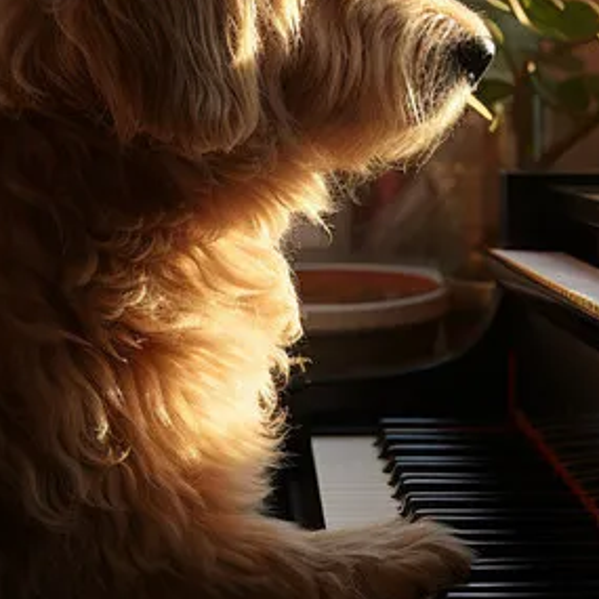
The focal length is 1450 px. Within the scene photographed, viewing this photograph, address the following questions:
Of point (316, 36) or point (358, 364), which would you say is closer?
point (316, 36)

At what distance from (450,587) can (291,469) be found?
0.61 m

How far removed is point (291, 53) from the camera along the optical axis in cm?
136

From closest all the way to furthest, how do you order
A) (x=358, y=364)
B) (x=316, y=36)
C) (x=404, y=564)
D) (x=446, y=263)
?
(x=404, y=564) < (x=316, y=36) < (x=358, y=364) < (x=446, y=263)

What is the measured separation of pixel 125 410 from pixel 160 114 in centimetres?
24

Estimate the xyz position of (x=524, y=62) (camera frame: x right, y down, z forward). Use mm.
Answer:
(319, -337, 2027)

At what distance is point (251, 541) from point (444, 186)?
1.24 metres

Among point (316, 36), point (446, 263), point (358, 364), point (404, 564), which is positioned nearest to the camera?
point (404, 564)

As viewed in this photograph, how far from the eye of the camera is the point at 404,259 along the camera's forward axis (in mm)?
2404

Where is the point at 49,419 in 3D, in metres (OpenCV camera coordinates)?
(-0.19, 0.09, 1.14)

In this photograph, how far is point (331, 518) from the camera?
143cm

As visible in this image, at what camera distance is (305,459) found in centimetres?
175

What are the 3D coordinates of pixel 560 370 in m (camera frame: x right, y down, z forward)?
(0.26, 0.07, 1.47)

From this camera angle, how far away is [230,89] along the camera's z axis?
1.23m

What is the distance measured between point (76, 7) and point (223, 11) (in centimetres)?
13

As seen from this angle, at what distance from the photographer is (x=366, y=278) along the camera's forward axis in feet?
7.12

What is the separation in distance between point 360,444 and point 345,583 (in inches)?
21.7

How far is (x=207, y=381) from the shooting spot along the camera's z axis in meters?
1.25

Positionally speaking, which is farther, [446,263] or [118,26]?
[446,263]

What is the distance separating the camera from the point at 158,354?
1231mm

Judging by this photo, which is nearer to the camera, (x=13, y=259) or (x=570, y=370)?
(x=13, y=259)

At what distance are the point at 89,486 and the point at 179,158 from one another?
0.29 meters

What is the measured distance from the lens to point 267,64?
4.39 ft
